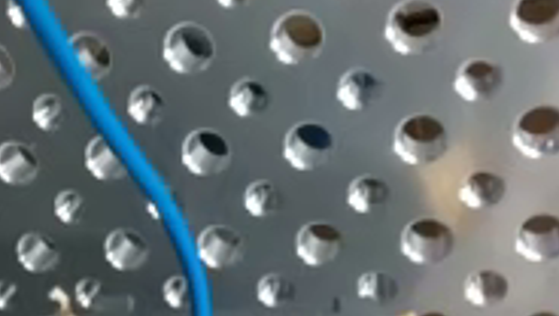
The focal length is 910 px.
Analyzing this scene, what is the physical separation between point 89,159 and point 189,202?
22 millimetres

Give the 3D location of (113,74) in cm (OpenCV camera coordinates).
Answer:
(-3.1, -1.6, 17.1)

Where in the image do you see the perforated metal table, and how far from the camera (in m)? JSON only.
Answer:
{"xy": [554, 141], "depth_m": 0.165}

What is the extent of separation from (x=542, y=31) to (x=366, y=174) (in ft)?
0.126

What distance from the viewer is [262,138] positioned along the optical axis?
171 mm

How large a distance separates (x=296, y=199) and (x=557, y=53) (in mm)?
52

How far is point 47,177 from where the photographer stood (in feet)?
0.595

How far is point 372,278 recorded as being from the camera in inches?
7.08

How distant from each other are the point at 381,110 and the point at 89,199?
0.199 ft

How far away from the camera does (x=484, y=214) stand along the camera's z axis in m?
0.169

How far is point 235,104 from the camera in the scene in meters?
0.170

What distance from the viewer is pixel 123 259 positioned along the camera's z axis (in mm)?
187

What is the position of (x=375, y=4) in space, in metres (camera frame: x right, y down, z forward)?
(0.016, -0.026, 0.159)

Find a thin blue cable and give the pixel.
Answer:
[68, 53]

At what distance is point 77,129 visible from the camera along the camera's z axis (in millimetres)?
176

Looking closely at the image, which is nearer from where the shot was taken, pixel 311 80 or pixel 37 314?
pixel 311 80

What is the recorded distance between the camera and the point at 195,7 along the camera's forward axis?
0.164 meters

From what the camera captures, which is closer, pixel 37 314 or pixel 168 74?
pixel 168 74
